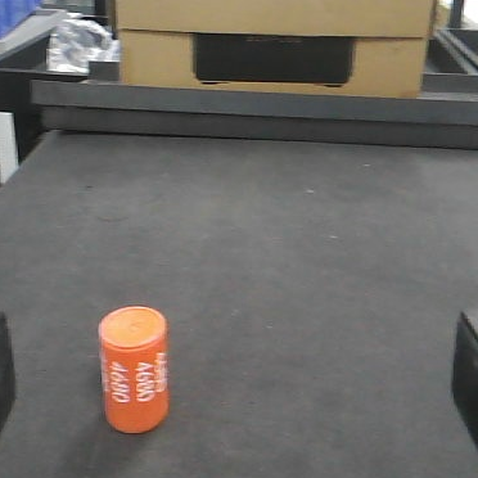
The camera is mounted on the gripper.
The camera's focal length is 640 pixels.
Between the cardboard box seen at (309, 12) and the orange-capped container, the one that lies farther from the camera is the cardboard box.
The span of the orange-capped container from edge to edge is 4.5 centimetres.
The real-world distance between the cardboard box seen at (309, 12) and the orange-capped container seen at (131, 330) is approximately 61.3 centimetres.
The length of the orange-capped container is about 8.9 centimetres.
